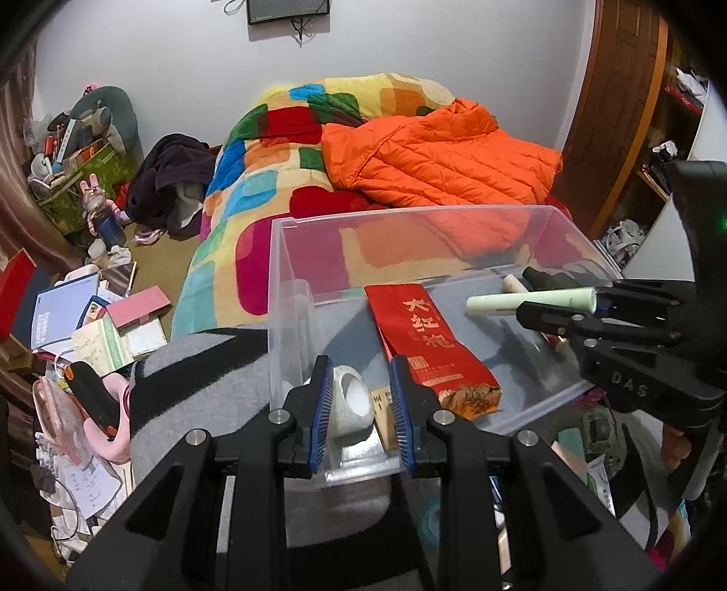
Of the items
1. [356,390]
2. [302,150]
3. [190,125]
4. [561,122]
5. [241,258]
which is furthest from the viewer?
[561,122]

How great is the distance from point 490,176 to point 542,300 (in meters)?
0.350

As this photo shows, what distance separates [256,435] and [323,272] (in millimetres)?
164

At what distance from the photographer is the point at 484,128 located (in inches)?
20.85

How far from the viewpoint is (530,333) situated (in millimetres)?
210

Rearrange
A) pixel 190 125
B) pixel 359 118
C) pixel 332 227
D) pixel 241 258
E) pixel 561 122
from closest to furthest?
pixel 332 227 < pixel 241 258 < pixel 359 118 < pixel 190 125 < pixel 561 122

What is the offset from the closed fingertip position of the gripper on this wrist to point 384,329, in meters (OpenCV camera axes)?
(0.014, -0.010, 0.062)

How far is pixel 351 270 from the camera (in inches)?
8.81

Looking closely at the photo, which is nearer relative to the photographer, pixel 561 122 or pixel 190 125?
pixel 190 125

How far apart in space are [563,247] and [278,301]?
252 mm

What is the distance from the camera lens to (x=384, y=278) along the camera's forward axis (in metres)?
0.237

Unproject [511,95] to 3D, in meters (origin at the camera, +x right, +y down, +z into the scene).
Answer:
(1.029, -1.384, 1.377)

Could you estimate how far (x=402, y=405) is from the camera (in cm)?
8.5

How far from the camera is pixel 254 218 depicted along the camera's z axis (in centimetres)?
42.0

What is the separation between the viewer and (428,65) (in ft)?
3.943

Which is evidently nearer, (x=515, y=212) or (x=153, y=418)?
(x=153, y=418)

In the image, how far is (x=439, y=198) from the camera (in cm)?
40.4

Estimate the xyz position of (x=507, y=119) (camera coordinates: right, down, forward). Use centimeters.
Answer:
(104.7, -127.1, 154.8)

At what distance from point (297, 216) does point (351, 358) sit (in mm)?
278

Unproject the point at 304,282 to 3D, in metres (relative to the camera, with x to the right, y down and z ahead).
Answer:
(-0.048, -0.009, 0.222)

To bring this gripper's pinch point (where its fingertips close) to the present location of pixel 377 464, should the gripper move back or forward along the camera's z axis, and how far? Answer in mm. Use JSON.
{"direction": "back", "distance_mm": 42}

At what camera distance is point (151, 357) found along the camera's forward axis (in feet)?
0.593

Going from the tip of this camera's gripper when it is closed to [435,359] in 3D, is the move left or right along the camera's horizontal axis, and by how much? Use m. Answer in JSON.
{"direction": "right", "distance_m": 0.044}

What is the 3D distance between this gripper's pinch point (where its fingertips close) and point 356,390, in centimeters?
3.0

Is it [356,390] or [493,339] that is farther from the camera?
[493,339]

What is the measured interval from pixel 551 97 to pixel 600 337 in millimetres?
2379

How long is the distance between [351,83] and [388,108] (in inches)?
5.32
